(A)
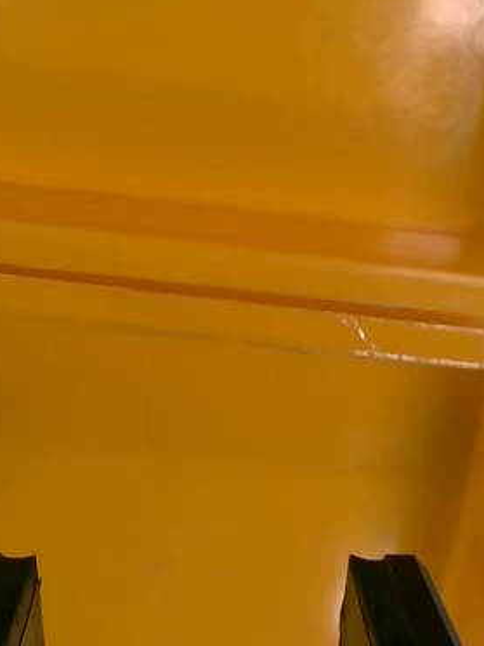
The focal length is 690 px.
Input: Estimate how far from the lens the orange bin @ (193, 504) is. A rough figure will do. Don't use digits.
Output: three hundred thirty-eight millimetres
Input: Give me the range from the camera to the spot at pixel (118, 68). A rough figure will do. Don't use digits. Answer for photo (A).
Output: two hundred seventy-four millimetres
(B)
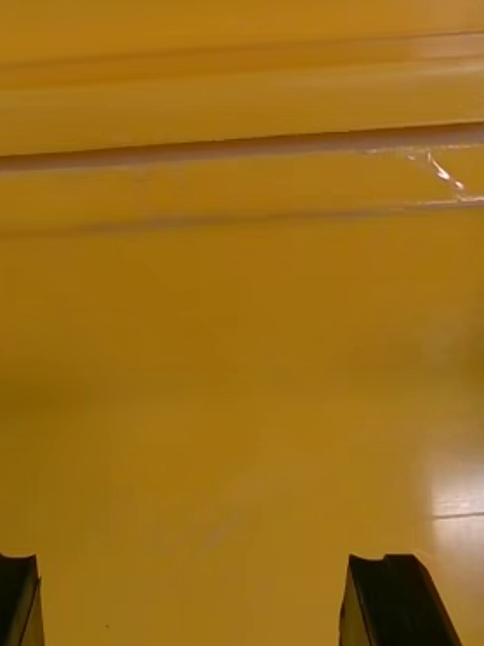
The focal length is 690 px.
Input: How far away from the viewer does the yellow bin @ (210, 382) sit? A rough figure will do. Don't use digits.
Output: two hundred fifty-two millimetres
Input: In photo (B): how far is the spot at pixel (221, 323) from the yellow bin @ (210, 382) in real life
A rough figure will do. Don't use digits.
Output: twenty-three millimetres
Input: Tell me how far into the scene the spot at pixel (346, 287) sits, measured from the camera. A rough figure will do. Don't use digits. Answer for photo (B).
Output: two hundred forty-one millimetres
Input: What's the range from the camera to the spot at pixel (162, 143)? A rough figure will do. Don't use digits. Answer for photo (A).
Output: two hundred eighty-five millimetres
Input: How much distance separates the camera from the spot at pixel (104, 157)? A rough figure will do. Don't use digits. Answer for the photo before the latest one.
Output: two hundred eighty-five millimetres
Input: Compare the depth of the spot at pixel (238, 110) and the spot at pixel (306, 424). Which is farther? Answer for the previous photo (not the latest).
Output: the spot at pixel (306, 424)
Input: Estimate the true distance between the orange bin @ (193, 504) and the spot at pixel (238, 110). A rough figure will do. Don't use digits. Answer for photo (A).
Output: one hundred eighty-five millimetres
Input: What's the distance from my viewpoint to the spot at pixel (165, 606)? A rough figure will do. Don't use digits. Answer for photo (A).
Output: three hundred fifty-three millimetres
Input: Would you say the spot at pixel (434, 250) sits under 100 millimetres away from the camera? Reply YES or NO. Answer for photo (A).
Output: NO
